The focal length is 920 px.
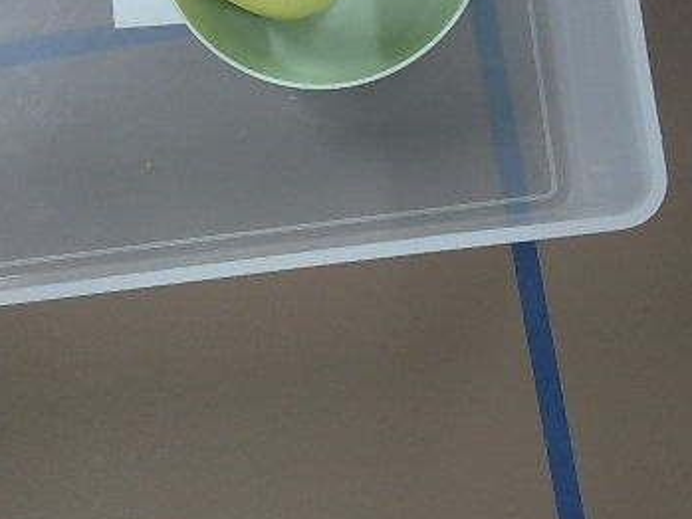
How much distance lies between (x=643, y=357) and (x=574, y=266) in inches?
1.74

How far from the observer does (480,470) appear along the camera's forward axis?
0.360 meters

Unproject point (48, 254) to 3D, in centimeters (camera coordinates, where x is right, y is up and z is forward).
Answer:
(-11.7, 0.2, 37.4)

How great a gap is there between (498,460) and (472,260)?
7.8 centimetres

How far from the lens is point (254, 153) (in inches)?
14.49

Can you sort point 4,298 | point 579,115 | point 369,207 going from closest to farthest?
1. point 4,298
2. point 579,115
3. point 369,207

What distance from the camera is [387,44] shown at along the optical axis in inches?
14.23

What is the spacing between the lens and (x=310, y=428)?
1.200ft

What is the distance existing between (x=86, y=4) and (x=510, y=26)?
0.171 m

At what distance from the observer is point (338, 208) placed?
1.198 feet

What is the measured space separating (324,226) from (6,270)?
4.97 inches

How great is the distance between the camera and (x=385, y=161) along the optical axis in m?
0.364

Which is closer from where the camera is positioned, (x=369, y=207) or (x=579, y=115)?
(x=579, y=115)

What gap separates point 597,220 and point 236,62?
0.143 metres

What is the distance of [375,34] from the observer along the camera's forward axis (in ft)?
1.192

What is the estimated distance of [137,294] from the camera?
1.218 feet

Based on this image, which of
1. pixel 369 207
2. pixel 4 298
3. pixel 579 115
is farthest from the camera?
pixel 369 207

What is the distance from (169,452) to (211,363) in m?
0.038

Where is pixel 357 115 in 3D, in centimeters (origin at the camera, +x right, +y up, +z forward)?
(0.5, 5.7, 36.5)

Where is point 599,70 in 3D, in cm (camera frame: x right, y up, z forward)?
(8.5, 6.3, 30.1)

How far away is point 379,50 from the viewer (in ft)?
1.187

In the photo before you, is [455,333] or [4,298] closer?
[4,298]

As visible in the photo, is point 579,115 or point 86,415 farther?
point 86,415
